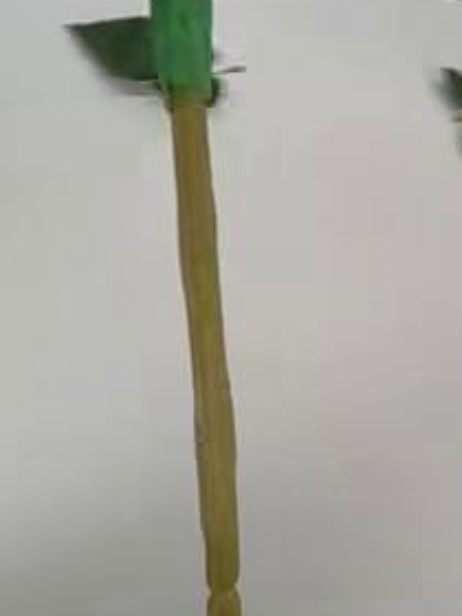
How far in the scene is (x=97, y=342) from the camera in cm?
48.4

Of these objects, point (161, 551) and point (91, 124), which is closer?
point (161, 551)

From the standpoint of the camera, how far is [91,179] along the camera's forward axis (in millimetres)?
517

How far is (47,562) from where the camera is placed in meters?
0.43

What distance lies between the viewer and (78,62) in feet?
1.76

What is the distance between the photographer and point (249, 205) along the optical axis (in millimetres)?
584

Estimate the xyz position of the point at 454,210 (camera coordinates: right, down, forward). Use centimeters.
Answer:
(18.6, -8.2, 71.9)

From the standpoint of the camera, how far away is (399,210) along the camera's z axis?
675 mm

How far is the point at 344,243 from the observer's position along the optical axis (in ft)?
2.06

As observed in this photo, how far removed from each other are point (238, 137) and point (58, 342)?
21.1 cm

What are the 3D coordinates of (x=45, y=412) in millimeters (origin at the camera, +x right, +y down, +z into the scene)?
(-97, 55, 453)

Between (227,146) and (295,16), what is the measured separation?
15.6 centimetres

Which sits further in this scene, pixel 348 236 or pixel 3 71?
pixel 348 236

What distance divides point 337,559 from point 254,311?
165 mm

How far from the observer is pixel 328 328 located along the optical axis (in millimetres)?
592

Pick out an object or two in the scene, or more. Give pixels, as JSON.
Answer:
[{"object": "blue flower", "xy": [207, 498]}]

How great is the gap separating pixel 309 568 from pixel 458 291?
0.28 metres

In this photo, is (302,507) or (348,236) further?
(348,236)
